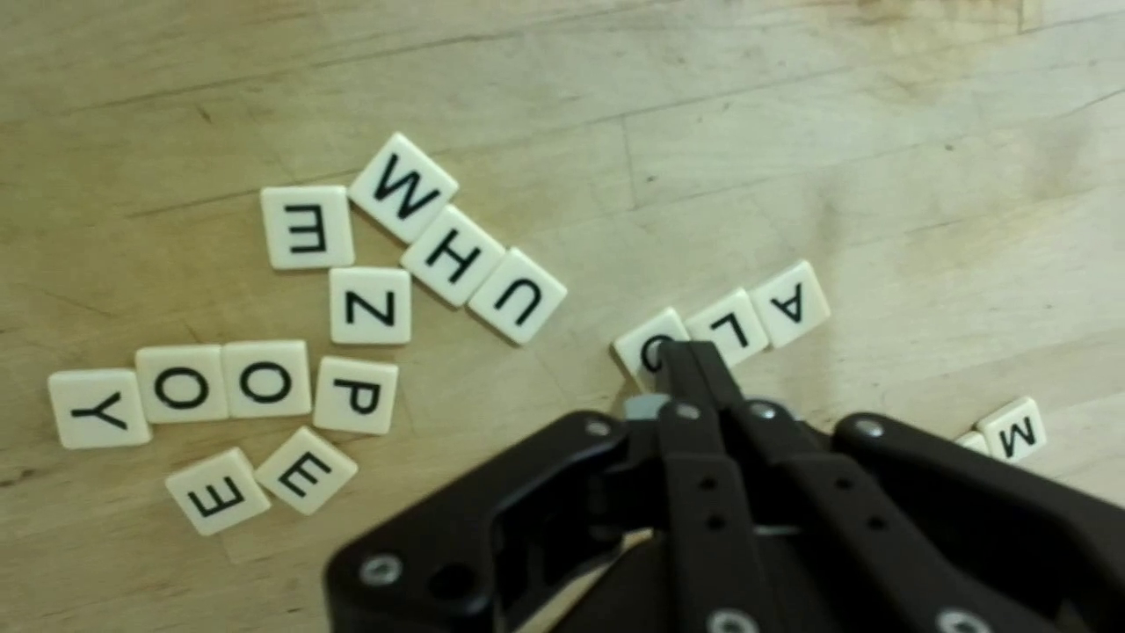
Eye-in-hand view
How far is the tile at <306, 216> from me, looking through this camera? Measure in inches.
5.8 in
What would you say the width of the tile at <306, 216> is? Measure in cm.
1.9 cm
